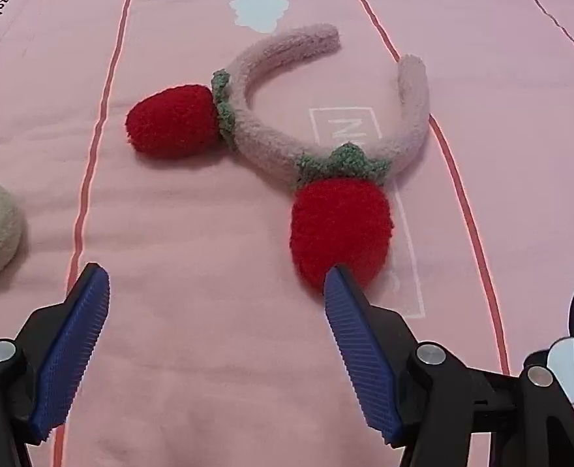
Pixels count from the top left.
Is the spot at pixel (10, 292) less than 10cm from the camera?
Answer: no
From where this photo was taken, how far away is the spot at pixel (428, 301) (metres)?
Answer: 0.216
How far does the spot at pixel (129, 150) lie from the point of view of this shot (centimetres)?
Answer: 26.9
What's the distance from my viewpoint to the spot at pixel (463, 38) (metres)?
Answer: 0.325
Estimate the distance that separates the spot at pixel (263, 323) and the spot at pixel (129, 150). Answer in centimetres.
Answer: 15.8
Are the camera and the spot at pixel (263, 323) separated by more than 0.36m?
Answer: no
